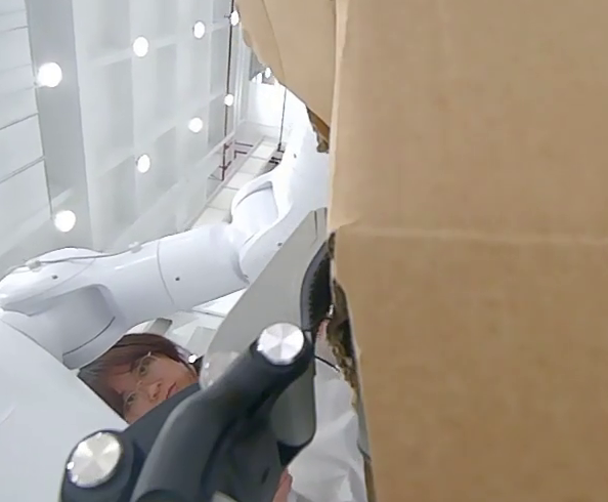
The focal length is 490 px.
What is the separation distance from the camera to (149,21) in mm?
5616

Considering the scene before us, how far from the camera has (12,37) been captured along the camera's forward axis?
4340 millimetres

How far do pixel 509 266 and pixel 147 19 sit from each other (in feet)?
21.005

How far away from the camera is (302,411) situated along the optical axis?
87mm

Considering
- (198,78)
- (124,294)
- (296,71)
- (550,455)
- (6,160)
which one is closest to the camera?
(550,455)

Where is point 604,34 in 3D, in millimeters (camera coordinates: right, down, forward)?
(62, -45, 91)

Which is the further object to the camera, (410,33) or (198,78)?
(198,78)

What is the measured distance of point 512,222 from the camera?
6.9 centimetres

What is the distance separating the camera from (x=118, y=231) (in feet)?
19.889

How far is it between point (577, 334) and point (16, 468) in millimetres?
432

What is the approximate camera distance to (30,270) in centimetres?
58.8

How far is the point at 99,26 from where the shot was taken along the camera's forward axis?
16.472 feet

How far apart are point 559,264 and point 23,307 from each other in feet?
1.985

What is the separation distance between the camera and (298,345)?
0.275 feet

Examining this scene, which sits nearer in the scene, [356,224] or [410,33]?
[356,224]

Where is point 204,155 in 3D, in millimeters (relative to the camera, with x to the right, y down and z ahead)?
(-1449, -1391, 7118)

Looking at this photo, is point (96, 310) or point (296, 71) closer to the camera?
point (296, 71)

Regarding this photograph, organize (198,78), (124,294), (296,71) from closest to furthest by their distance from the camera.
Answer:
(296,71) → (124,294) → (198,78)

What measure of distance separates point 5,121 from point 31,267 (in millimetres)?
4690

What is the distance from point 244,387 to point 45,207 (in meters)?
5.604

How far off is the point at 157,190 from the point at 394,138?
675.1 cm

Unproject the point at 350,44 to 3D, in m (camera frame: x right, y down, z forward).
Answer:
(0.009, -0.042, 0.096)

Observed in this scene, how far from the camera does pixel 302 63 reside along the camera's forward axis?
0.128 m
